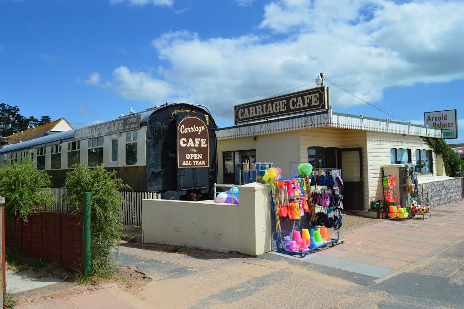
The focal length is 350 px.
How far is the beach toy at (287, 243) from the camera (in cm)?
814.8
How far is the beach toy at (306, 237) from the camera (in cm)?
845.3
